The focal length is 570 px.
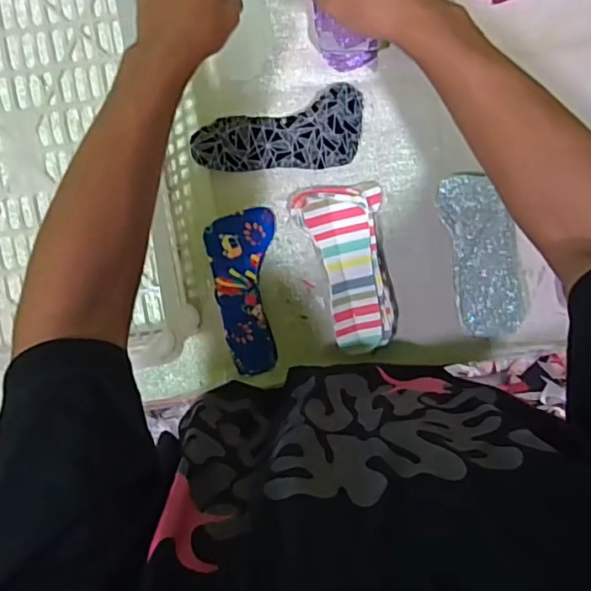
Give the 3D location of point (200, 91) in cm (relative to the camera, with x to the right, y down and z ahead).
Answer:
(-10.1, -21.8, 61.3)

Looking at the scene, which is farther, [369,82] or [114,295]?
[369,82]

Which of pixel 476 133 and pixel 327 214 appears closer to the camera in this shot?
pixel 476 133

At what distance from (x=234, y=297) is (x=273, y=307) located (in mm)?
45

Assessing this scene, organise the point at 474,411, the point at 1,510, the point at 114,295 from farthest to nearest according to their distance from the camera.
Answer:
the point at 474,411 → the point at 114,295 → the point at 1,510

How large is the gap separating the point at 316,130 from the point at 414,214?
14.2 centimetres

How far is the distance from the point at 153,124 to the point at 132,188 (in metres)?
0.05

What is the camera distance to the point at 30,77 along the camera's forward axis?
0.60 metres

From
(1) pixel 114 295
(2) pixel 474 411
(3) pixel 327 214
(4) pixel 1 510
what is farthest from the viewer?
(3) pixel 327 214

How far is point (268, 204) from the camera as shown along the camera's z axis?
2.082 ft

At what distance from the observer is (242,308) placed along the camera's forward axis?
0.64 metres

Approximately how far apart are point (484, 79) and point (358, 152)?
235 mm

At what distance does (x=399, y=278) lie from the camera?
0.65 m

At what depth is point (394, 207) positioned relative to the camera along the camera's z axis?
0.64 m

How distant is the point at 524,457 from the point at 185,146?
0.47 m

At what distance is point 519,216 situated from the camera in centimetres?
42.2

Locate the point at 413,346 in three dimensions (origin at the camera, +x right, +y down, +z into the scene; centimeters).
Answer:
(13.5, 5.8, 65.7)

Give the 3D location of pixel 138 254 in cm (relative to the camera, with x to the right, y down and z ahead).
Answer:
(-10.8, -2.8, 39.7)

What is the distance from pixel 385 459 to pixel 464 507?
0.168 feet

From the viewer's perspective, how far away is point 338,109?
0.61 m

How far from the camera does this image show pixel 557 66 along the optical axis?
2.083 ft

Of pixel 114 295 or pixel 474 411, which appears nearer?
pixel 114 295

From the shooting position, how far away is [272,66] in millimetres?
616
